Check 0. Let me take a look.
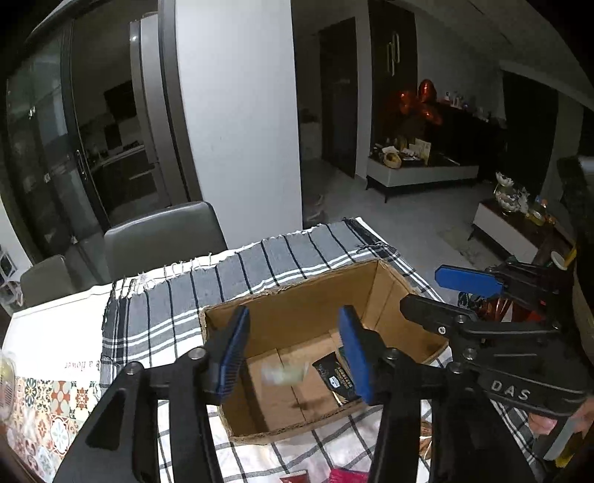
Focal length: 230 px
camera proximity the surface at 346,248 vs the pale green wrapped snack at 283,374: The pale green wrapped snack at 283,374
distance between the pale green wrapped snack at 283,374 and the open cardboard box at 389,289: 194 mm
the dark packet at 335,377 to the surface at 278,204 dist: 1223 mm
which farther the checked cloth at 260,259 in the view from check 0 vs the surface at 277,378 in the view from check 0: The checked cloth at 260,259 in the view from check 0
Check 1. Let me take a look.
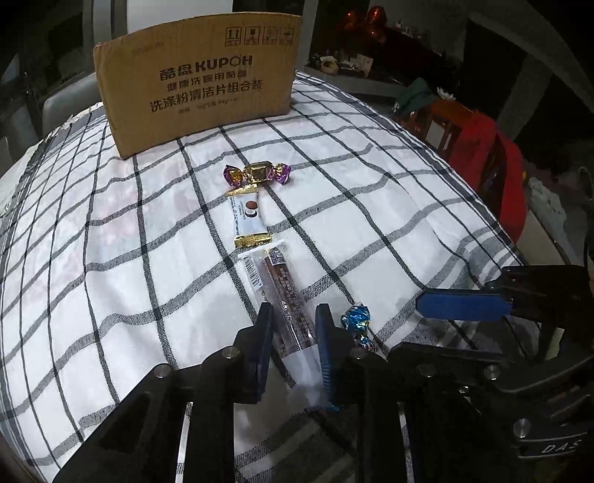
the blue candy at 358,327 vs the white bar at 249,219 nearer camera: The blue candy
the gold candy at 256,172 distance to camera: 179 mm
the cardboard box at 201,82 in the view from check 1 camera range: 180 mm
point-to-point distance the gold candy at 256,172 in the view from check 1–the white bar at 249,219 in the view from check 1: 48 mm
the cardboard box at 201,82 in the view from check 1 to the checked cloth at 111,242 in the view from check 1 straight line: 185 mm
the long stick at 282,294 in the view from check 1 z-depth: 130 mm
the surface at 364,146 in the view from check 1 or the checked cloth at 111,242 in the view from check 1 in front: The checked cloth at 111,242 in the view from check 1
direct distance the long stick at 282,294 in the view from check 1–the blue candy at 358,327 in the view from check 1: 48 mm
